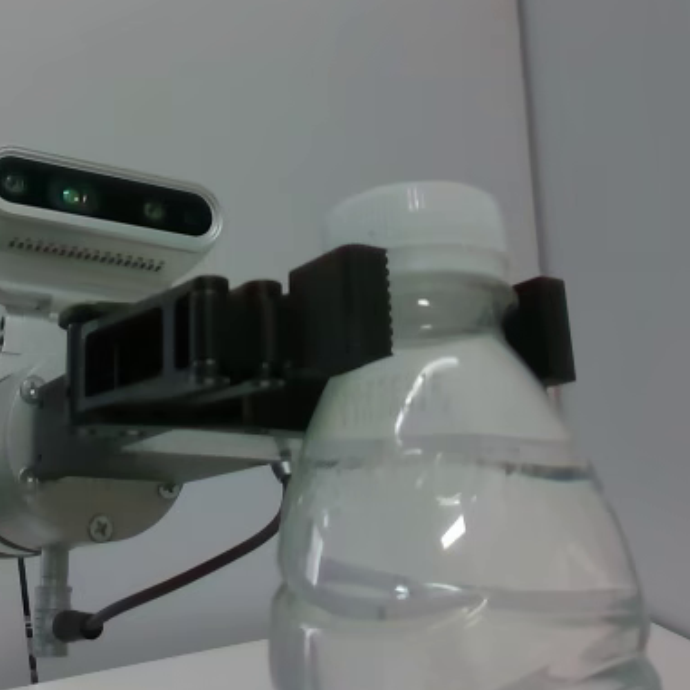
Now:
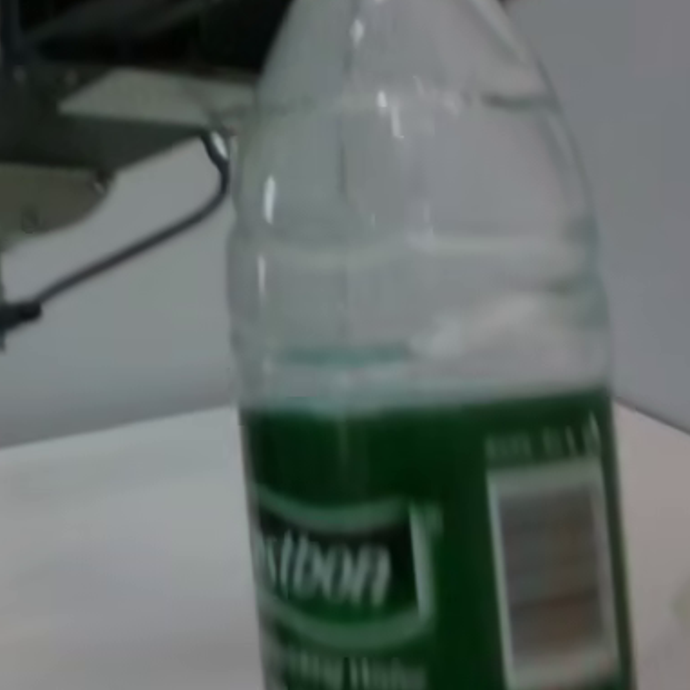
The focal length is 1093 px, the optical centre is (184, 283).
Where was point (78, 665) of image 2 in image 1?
out of view
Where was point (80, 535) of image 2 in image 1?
out of view
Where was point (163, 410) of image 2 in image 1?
[220, 639]
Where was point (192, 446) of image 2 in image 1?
[250, 681]
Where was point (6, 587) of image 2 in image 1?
out of view
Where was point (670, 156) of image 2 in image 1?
out of view
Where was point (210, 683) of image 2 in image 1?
out of view
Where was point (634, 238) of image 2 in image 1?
[689, 470]
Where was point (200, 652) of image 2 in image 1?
out of view
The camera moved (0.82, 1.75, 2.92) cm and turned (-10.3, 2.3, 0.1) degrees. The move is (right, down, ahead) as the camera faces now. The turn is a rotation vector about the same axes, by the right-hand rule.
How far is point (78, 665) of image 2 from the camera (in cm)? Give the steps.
Match in image 1: out of view, so can't triangulate
Estimated depth ~ 46.6 cm
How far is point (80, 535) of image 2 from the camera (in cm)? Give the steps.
Match in image 1: out of view, so can't triangulate
Estimated depth ~ 59.3 cm
